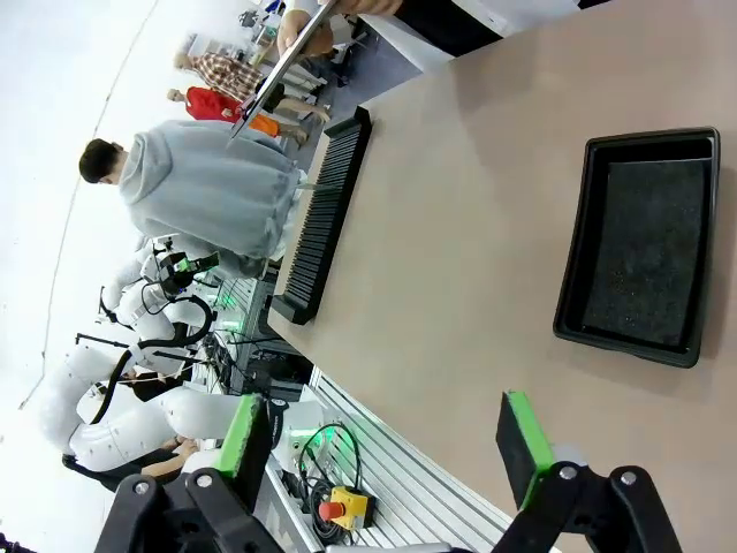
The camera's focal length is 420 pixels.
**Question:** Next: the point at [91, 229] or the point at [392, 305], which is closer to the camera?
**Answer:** The point at [392, 305].

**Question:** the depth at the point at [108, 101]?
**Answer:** 3.7 metres.

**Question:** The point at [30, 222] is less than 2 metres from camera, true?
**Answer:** No.

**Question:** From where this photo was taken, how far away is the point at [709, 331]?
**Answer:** 0.2 metres.

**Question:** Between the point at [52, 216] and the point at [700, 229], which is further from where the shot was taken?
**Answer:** The point at [52, 216].

